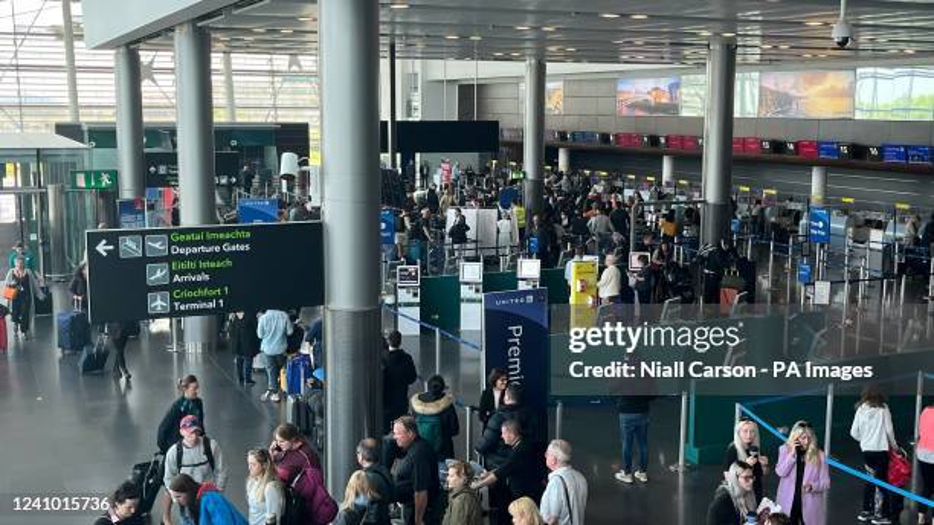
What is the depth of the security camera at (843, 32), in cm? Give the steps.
Opposite edges: (841, 19), (841, 48)
Physical size ~ 25.7 cm
Apparent size = 48 - 19 = 29 px
Focal length ~ 1070 px
Distance from the camera = focal length * physical size / apparent size = 1070 * 25.7 / 29 = 948.2 cm
